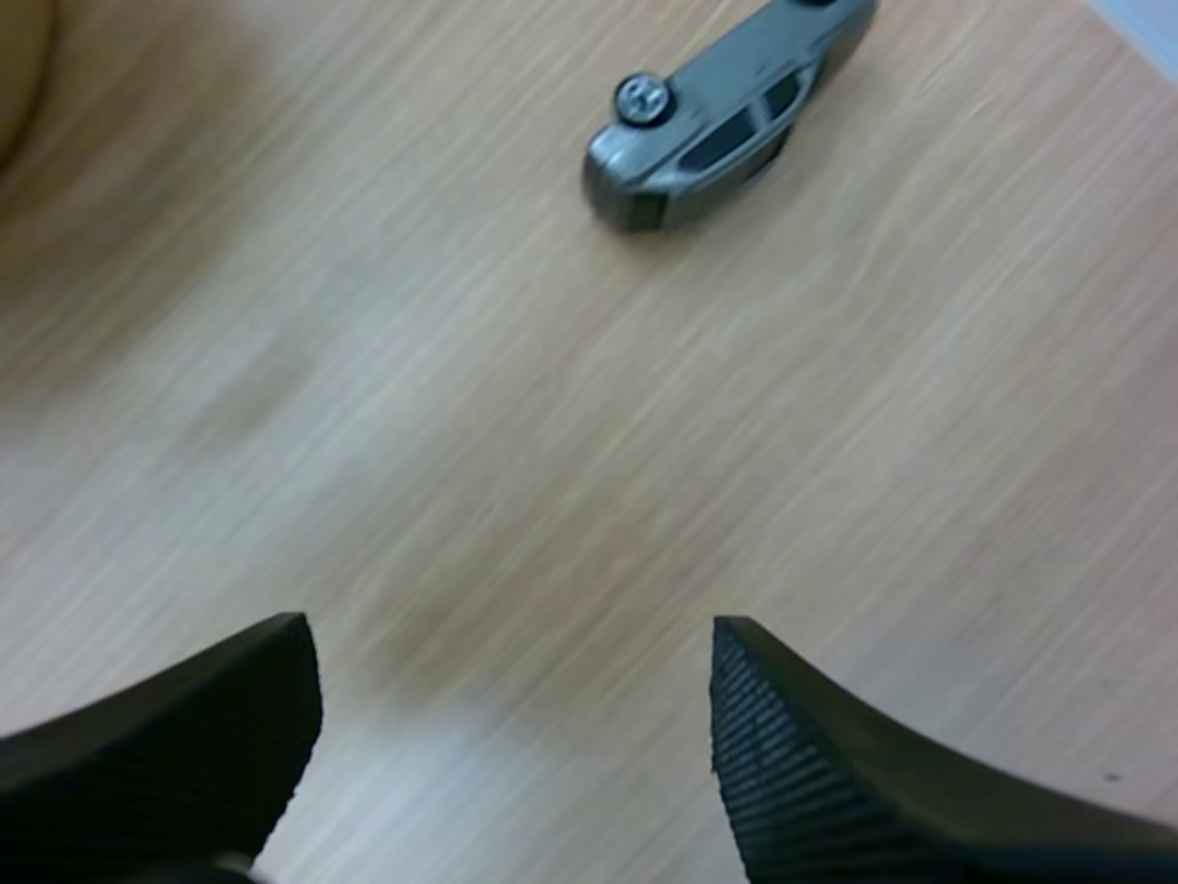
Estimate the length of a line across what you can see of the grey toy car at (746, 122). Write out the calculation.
Real size ≈ 2.5 cm
Edges: (699, 54), (772, 160)
Size in pixels = √((772 - 699)² + (160 - 54)²) = 129 px
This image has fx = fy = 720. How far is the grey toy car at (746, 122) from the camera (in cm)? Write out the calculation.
Depth = focal length · real size / size in pixels = 720 · 2.5 / 129 = 14.0 cm
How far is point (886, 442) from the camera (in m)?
0.148
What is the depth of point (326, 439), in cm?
14.6
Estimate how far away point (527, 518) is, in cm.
14.6
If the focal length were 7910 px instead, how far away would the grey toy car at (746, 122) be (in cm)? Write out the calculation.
Depth = focal length · real size / size in pixels = 7910 · 2.5 / 129 = 153.3 cm
